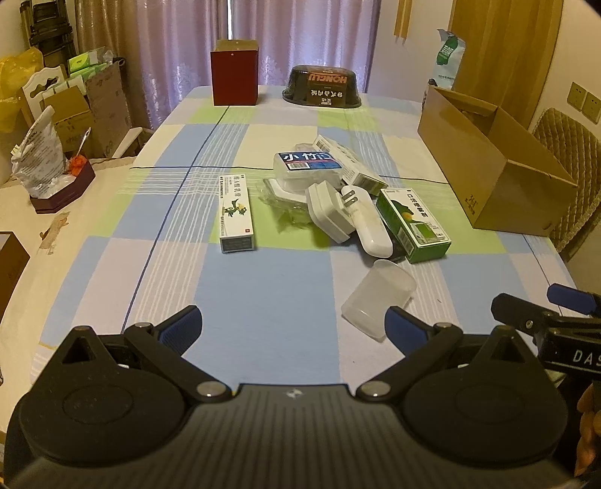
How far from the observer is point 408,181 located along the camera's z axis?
450mm

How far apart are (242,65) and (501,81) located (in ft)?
2.853

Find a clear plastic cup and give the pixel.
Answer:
(378, 299)

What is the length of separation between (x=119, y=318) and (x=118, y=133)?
4.060 ft

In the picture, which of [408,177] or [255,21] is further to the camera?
[255,21]

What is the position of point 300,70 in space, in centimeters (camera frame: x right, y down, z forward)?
(1.4, -42.3, 60.6)

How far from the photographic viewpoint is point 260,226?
35.5 centimetres

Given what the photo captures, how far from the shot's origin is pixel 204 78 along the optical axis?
1.410 meters

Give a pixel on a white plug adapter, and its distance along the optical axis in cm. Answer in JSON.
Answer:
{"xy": [331, 211], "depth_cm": 30.3}

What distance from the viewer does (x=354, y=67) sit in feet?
4.497

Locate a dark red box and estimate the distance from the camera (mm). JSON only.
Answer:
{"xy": [235, 77], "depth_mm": 567}

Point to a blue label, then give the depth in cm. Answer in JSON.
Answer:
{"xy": [308, 164], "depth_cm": 34.8}

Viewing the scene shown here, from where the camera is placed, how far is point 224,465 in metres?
0.037

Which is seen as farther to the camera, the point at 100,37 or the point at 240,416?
the point at 100,37

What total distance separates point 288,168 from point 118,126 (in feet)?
4.064

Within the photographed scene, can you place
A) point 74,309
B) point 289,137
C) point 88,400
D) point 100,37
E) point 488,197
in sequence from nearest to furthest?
1. point 88,400
2. point 74,309
3. point 488,197
4. point 289,137
5. point 100,37

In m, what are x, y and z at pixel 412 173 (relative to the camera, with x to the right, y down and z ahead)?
(0.213, -0.121, 0.467)

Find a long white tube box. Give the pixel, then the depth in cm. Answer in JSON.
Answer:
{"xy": [237, 214], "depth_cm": 32.7}

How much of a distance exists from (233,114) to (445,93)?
493mm

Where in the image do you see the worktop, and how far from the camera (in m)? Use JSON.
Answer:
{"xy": [263, 286], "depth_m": 0.294}

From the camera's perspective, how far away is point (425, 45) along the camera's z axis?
0.739 m

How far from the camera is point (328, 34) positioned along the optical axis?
1.240 meters

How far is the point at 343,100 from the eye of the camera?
2.100 feet
